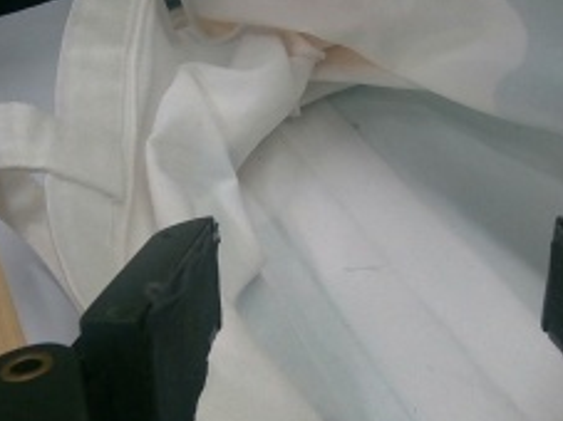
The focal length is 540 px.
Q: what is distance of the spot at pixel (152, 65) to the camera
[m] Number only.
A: 0.254
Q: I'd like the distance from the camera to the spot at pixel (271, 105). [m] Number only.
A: 0.274
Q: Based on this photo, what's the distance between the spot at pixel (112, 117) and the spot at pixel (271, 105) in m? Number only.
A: 0.082
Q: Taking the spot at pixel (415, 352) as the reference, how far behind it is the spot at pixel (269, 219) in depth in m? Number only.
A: 0.057
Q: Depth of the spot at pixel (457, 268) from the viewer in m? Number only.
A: 0.232
